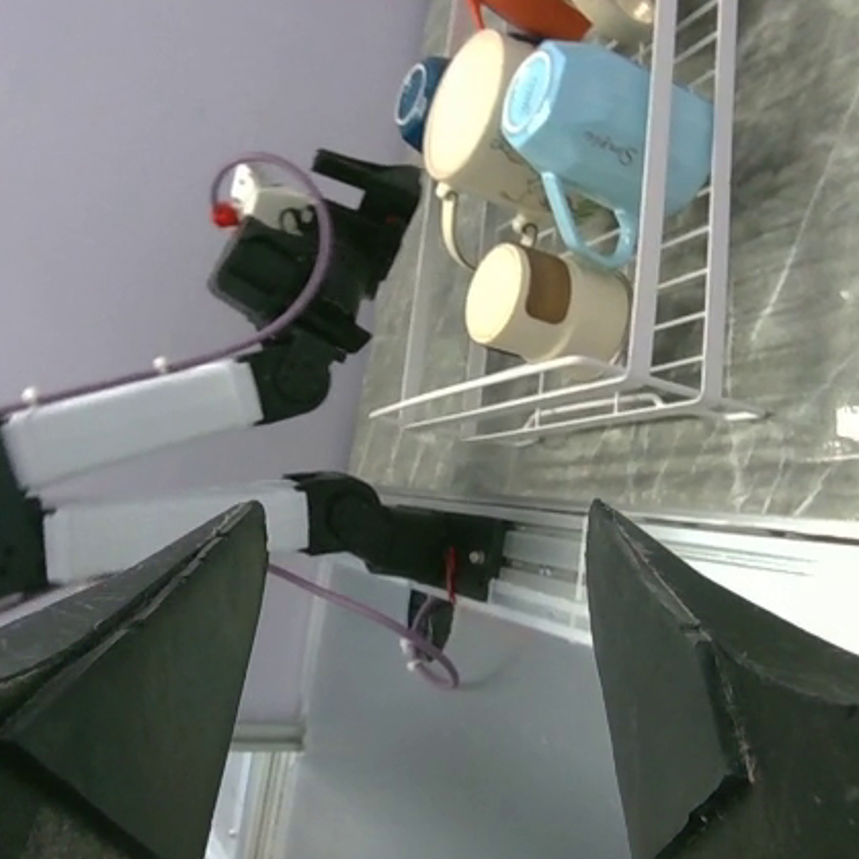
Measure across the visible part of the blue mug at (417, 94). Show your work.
Actual span ≈ 6.2 cm
Edge pixels: (404, 140), (429, 58)
Apparent span = √((429 − 404)² + (140 − 58)²) = 86 px
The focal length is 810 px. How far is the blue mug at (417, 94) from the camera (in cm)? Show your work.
Distance = focal length × actual span / apparent span = 810 × 6.2 / 86 = 58.4 cm
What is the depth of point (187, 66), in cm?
93.1
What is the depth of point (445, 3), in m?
1.022
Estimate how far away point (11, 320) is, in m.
0.831
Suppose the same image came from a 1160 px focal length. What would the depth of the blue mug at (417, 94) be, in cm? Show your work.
Distance = focal length × actual span / apparent span = 1160 × 6.2 / 86 = 83.6 cm
